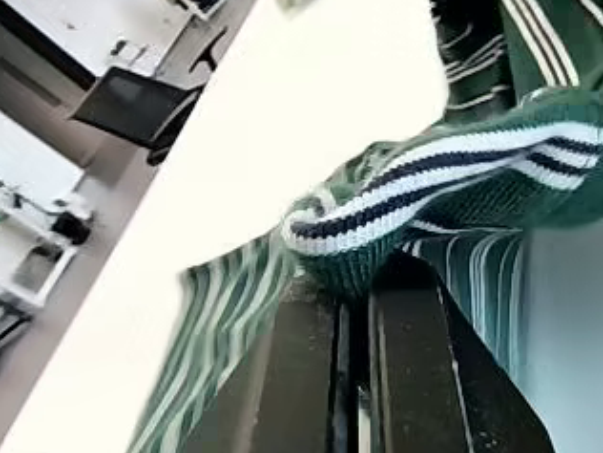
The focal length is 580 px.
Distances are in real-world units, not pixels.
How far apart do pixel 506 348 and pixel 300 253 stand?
151 millimetres

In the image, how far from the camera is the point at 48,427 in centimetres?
53.2

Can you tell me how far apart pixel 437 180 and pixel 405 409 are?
0.100 ft

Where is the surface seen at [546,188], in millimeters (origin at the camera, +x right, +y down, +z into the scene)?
(38, -6, 86)

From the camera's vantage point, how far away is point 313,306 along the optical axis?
0.075 metres

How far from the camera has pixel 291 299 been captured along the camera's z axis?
3.00 inches

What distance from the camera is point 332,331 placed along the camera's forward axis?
0.230 ft

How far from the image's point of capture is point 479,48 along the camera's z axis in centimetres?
22.6

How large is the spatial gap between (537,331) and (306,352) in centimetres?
16.2

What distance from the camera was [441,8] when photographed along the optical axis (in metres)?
0.237

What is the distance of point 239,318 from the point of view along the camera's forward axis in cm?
37.4

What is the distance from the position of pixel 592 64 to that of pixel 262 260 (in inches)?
11.00

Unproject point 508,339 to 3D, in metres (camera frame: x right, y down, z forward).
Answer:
(0.075, 0.041, 0.203)

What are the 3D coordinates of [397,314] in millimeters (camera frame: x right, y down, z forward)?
(12, 11, 71)

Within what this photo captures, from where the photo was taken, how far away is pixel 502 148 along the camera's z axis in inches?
3.00

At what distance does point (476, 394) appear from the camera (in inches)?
2.41

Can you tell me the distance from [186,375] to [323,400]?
0.337 metres
